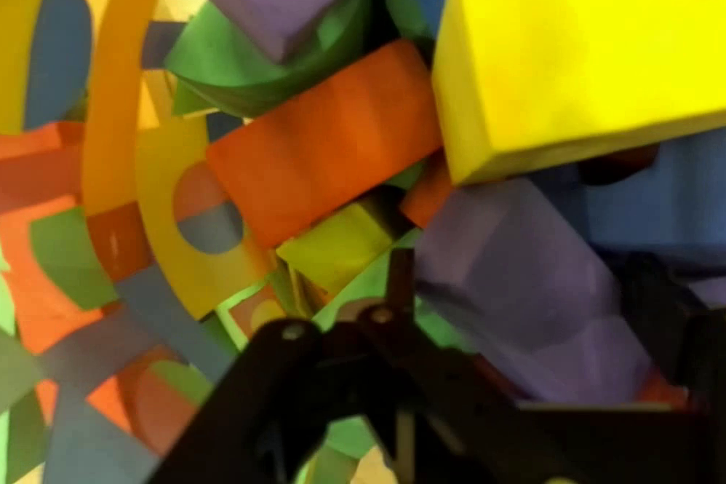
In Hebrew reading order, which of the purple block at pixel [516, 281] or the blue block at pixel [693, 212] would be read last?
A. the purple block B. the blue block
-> A.
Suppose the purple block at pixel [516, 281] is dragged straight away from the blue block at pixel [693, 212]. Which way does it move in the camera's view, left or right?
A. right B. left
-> B.
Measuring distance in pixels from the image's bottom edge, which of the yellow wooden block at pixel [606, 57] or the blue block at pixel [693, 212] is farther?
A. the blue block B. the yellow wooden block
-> B.
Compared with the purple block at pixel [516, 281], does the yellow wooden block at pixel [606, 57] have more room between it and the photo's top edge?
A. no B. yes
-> A.
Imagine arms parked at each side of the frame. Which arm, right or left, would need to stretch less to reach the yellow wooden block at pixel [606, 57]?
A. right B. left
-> A.
